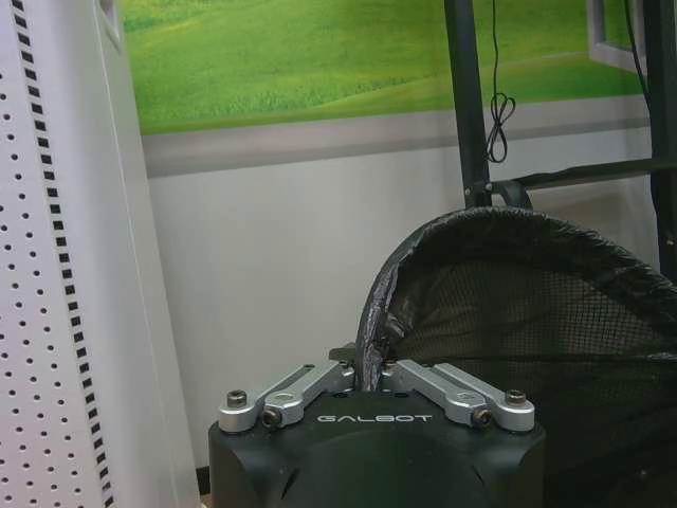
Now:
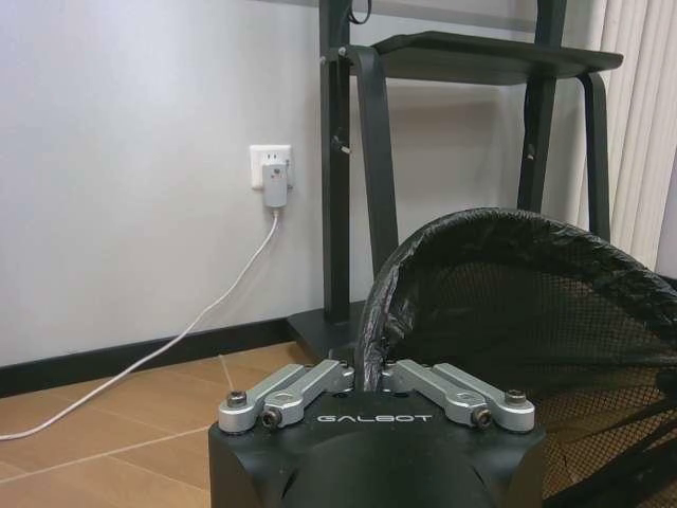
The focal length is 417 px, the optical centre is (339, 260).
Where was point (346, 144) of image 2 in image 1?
hidden
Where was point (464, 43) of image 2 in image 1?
[601, 170]
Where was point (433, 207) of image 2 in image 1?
hidden
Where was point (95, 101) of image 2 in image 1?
[292, 244]
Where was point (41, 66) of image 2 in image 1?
[257, 225]
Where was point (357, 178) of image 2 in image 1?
hidden
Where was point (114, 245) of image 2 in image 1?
[304, 355]
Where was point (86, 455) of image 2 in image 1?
out of view
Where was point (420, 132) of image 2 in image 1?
hidden
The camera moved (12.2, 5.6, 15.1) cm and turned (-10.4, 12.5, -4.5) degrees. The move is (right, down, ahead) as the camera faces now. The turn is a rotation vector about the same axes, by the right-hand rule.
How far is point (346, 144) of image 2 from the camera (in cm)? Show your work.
Same point in image 1: hidden, so can't triangulate
Depth ≈ 73.0 cm
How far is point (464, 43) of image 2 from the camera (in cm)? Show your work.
Same point in image 1: (601, 170)
Lens distortion: small
Corrected for the turn = (601, 170) rotated by (10.4, -12.5, 4.5) degrees = (506, 118)
Shift in y = 118 - 43 = 75 px
Pixels from centre = 118 - 260 = -142 px
Depth = (focal length × move down - pixels from centre × move ahead) / shift = (417 × 5.6 - (-142) × 15.1) / 75 = (2335.2 - (-2144.2)) / 75 = 4479.4 / 75 = 59.7 cm
